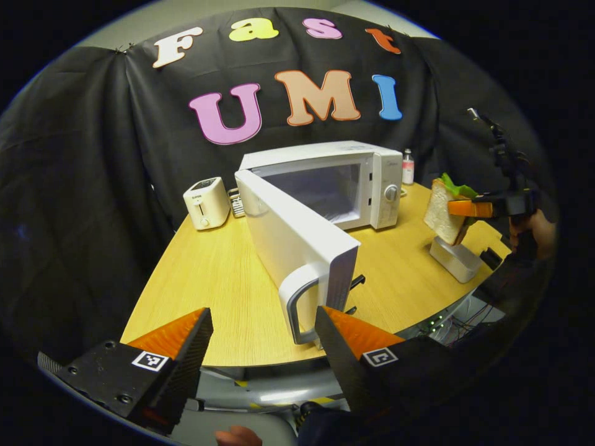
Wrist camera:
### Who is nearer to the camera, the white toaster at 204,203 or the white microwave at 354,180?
the white microwave

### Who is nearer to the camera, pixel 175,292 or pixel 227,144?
pixel 175,292

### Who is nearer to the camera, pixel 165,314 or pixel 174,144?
pixel 165,314

